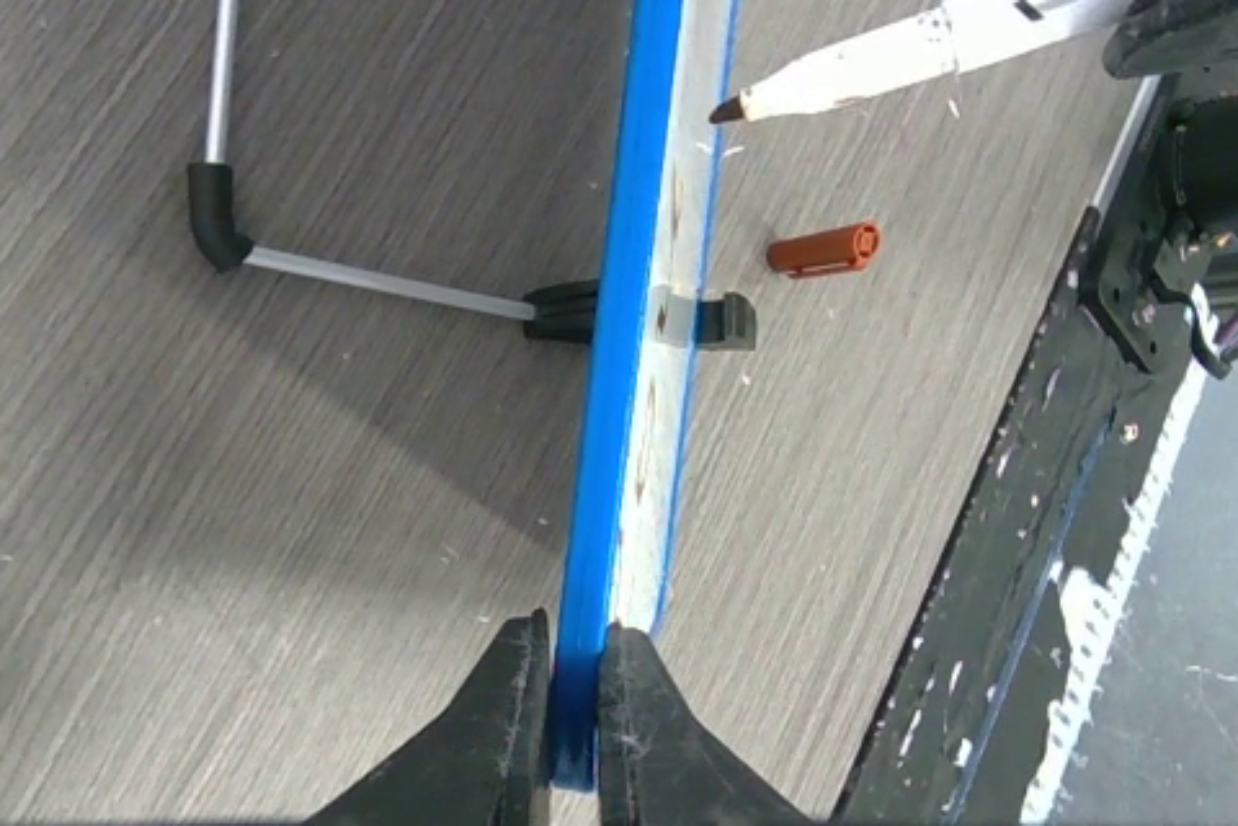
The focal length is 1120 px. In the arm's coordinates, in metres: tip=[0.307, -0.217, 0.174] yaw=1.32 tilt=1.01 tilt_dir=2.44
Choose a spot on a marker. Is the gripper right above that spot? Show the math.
Marker: at (1038, 9)
Where the gripper would land: (213, 579)
Offset right in the image ≈ 0.048 m
Offset up in the image ≈ 0.083 m
Image right, in the arm's axes = (cos(yaw), sin(yaw)) = (cos(1.32), sin(1.32)) = (0.248, 0.969)
Image up, in the arm's axes = (-sin(yaw), cos(yaw)) = (-0.969, 0.248)
Move = offset right × image right + offset up × image up = 0.048 × (0.248, 0.969) + 0.083 × (-0.969, 0.248) = (-0.069, 0.067) m
New position = tip + move = (0.307, -0.217) + (-0.069, 0.067) = (0.238, -0.150) m
Distance to move = √((-0.069)² + 0.067²) = 0.096 m
Lined up (within 0.02 m)? 0.096 ≥ 0.02, so no
